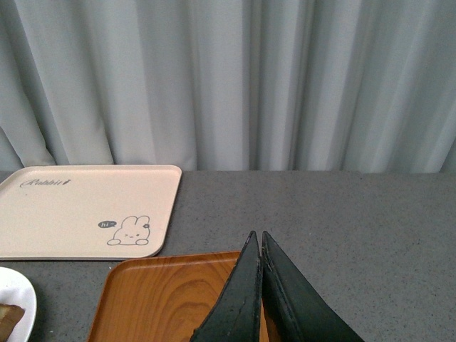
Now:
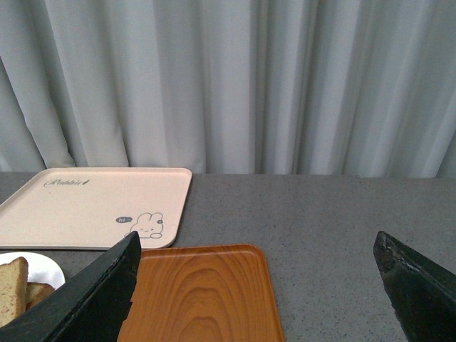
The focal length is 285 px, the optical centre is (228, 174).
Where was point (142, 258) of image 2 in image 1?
[126, 270]
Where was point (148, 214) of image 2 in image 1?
[134, 218]
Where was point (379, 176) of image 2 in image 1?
[380, 171]
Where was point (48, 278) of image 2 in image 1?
[17, 297]
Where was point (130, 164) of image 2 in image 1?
[114, 162]
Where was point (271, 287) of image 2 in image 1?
hidden
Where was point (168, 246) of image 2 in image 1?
[155, 254]
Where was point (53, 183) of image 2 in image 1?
[30, 183]
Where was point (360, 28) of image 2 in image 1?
[363, 10]
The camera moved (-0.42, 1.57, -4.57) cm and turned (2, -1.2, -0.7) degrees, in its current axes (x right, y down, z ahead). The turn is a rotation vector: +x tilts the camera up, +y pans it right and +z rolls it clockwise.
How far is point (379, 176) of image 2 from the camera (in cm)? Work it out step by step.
In image 1: (380, 171)
Lens distortion: small
Without the rotation = (380, 171) rotated by (-2, 1.2, 0.7) degrees = (388, 183)
Parallax in x = 388 - 379 = 9 px, too small to triangulate
Depth by eye ≈ 69.9 cm
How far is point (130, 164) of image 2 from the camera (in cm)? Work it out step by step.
In image 1: (114, 162)
Lens distortion: small
Without the rotation = (114, 162) rotated by (-2, 1.2, 0.7) degrees = (121, 171)
Parallax in x = 121 - 130 = -9 px, too small to triangulate
Depth by eye ≈ 71.6 cm
